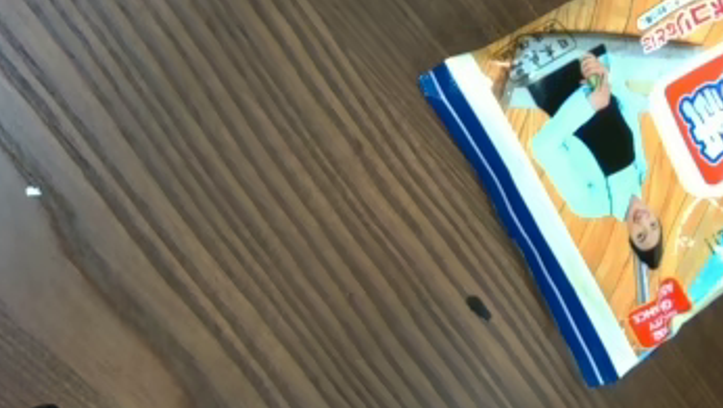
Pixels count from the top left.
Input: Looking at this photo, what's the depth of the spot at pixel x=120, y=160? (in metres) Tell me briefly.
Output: That's 0.242 m.
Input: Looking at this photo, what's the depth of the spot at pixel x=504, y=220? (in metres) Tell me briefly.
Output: That's 0.255 m.
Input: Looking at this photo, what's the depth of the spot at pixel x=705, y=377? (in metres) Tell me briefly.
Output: That's 0.288 m.
